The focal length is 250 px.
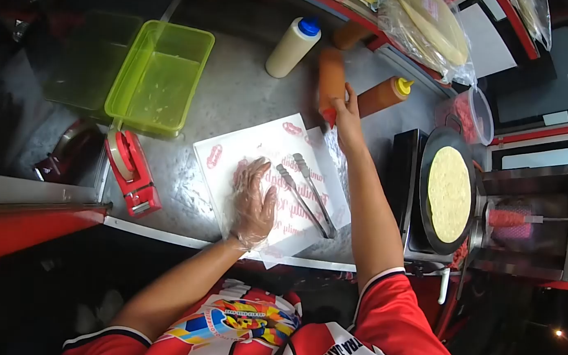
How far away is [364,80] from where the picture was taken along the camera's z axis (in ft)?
2.209

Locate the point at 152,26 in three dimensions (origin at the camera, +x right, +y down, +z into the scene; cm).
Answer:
(-25.2, -30.2, 38.0)

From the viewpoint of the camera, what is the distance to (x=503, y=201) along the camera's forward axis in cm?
77.1

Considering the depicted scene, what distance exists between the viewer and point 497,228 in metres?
0.752

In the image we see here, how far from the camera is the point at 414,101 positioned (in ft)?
2.582

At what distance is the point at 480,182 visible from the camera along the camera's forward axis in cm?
85.9

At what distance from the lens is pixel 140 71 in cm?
43.1

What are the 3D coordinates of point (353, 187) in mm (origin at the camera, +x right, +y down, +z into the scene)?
(137, 20, 478)

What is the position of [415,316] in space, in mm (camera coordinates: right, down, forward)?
(191, 194, 281)

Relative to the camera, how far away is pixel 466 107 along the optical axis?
0.733 metres

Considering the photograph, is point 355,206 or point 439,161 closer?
point 355,206

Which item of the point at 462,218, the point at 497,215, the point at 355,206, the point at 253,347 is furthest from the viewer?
the point at 497,215

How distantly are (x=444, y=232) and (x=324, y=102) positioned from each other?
17.84 inches

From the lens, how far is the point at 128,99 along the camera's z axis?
42.2 cm

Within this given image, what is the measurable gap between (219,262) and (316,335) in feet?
0.718

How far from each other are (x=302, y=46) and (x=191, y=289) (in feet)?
1.567

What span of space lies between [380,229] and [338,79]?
0.338 metres

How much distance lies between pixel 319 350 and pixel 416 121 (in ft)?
2.548

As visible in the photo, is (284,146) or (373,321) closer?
(373,321)

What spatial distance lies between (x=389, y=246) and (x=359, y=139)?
20.9 centimetres

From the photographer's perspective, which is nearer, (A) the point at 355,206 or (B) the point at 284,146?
(A) the point at 355,206

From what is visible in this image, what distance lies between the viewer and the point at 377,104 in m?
0.552

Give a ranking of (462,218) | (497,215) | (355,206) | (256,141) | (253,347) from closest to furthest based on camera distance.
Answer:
1. (253,347)
2. (355,206)
3. (256,141)
4. (462,218)
5. (497,215)
